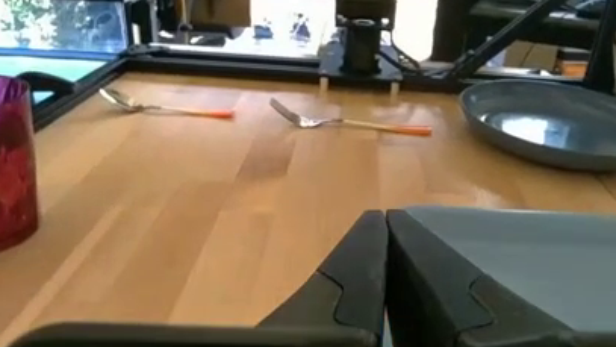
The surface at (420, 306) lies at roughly 75 millimetres from the camera.
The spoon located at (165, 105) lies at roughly 674 millimetres from the camera.
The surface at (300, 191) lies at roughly 480 millimetres from the camera.
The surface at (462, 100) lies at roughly 627 millimetres from the camera.
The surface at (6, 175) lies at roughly 368 millimetres from the camera.
